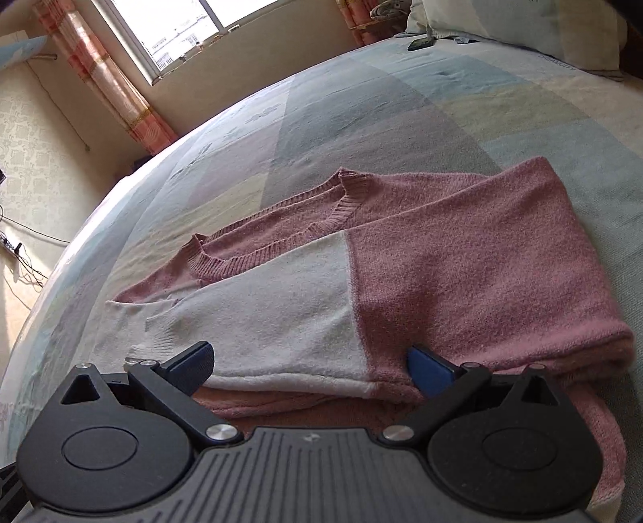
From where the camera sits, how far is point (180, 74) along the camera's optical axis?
1.805 meters

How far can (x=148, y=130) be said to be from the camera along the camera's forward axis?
1.929 meters

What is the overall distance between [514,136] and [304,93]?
0.590 m

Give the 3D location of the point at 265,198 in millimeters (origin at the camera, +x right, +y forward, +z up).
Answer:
(-53, 339, 90)

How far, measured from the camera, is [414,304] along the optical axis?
0.516ft

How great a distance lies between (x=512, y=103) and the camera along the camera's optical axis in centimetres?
26.4

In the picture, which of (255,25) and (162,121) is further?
(162,121)

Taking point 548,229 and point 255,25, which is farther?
point 255,25

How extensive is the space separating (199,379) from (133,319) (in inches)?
9.84

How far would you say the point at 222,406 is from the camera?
0.176 meters

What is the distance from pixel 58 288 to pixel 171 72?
79.27 inches

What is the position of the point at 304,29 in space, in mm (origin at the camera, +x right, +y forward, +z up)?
(-51, 1614, 1773)

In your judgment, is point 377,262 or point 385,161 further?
point 385,161

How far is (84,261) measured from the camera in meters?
0.640

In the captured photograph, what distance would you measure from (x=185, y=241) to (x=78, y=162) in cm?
234.6

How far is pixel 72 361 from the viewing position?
0.342 m

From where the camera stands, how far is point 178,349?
8.94 inches

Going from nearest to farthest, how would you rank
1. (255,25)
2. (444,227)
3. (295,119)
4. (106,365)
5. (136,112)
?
(444,227)
(106,365)
(295,119)
(255,25)
(136,112)

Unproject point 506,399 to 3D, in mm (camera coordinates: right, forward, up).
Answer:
(52, 63, -33)

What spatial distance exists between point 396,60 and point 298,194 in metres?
0.578

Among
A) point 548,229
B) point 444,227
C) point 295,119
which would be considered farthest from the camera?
point 295,119

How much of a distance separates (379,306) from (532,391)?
0.324 ft

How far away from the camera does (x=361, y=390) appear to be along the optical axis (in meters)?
0.134
